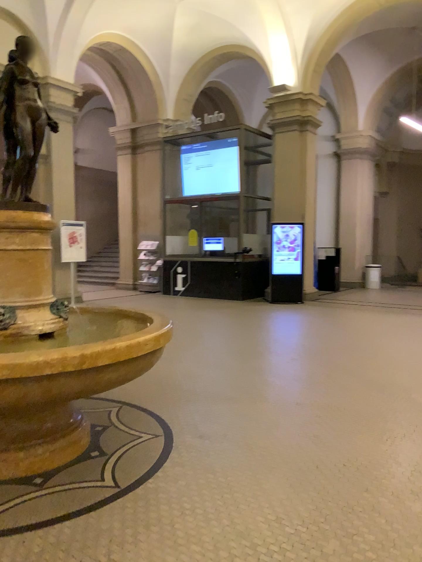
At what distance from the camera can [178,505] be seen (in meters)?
2.30

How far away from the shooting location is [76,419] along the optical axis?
297cm

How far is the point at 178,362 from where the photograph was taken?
4938 mm

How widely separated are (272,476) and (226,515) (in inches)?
17.9

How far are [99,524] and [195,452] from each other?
0.85m

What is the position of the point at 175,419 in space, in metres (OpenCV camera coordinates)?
(-0.25, 1.06, 3.43)

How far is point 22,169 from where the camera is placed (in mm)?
2893

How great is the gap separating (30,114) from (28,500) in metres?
2.18

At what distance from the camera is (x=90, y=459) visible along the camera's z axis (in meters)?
2.79

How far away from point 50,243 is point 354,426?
239 centimetres

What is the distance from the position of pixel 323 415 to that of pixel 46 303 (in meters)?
2.14

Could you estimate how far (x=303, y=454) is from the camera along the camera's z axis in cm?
284

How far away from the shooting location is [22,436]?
2674 millimetres

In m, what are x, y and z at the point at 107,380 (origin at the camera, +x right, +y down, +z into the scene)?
(-0.54, 0.55, 2.44)

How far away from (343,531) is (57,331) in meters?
1.83

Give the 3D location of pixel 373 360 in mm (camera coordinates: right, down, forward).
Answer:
(1740, 908, 4961)

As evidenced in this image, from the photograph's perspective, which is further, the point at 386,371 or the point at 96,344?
the point at 386,371

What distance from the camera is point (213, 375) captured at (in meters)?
4.50

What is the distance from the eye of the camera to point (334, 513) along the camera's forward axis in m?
2.23
